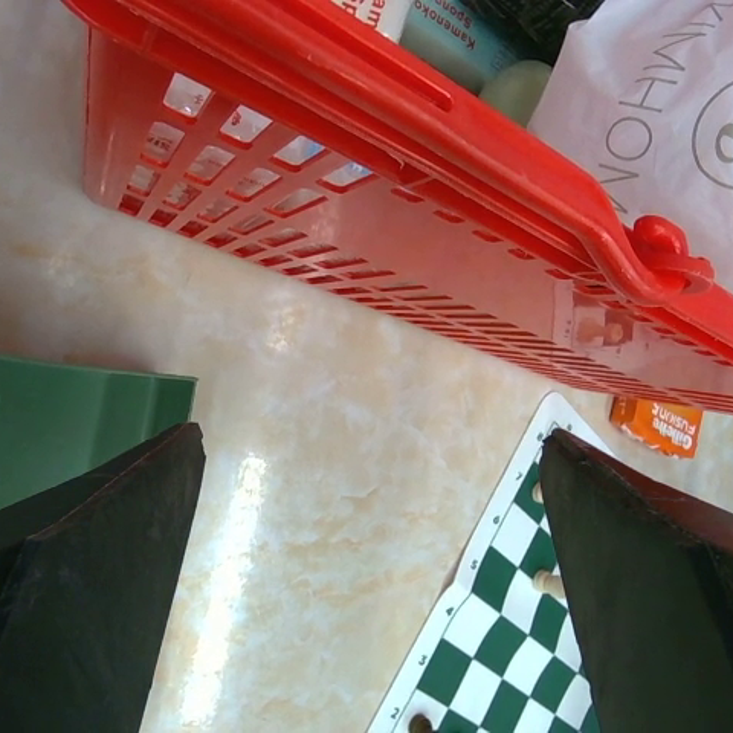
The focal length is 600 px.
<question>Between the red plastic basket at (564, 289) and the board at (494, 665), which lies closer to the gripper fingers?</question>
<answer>the red plastic basket</answer>
